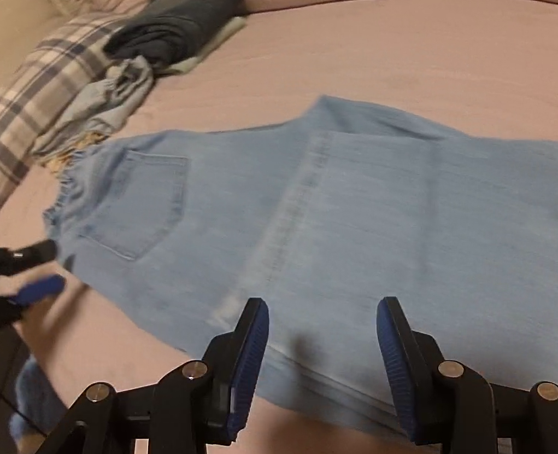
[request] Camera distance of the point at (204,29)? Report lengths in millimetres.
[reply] 399 mm
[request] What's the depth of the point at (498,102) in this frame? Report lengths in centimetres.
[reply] 19.4 cm
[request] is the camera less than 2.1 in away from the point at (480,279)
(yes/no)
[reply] no
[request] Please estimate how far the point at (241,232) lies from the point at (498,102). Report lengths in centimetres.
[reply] 20.3 cm
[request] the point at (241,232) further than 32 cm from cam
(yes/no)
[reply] no
